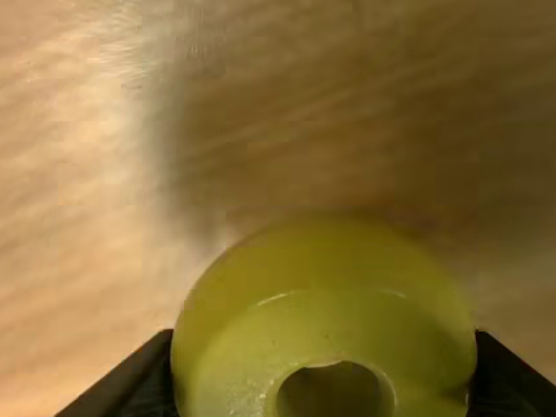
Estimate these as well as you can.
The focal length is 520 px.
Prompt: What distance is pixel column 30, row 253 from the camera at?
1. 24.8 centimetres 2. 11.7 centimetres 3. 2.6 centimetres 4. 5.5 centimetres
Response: 2

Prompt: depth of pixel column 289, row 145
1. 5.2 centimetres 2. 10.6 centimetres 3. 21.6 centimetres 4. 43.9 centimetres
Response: 2

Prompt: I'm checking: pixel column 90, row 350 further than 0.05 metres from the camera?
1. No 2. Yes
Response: 2

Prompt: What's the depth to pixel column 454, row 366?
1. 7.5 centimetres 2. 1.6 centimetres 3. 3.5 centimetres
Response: 1

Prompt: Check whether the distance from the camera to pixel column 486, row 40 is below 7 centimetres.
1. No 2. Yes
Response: 1

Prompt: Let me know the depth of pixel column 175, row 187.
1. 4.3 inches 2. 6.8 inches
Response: 1

